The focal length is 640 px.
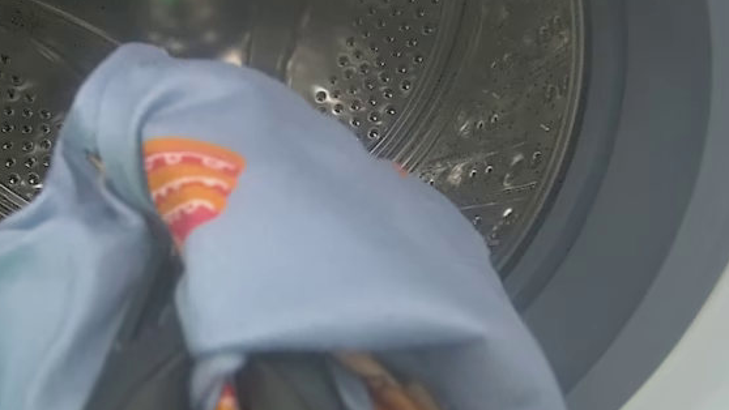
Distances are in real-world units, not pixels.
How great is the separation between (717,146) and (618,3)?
0.164 ft

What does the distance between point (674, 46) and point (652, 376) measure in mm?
121

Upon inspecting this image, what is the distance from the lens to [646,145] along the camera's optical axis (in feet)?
0.731

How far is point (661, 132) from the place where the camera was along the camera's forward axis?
0.216m

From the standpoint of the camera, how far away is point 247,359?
0.260 feet

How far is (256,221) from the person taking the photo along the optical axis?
0.287ft

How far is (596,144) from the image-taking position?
238 mm

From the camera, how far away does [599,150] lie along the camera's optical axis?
0.776ft

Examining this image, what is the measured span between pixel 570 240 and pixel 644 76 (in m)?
0.070

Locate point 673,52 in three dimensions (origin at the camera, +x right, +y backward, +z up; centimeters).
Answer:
(8.6, -19.9, 4.4)

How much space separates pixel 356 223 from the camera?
0.305 feet

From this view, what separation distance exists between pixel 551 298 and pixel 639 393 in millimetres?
42

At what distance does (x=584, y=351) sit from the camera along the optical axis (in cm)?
25.3

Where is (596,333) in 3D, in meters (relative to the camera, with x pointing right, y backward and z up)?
(0.078, -0.250, -0.044)

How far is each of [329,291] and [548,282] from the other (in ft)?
0.640

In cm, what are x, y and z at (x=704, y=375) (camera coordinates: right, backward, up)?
(11.9, -26.5, -6.0)

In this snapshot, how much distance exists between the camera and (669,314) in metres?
0.240
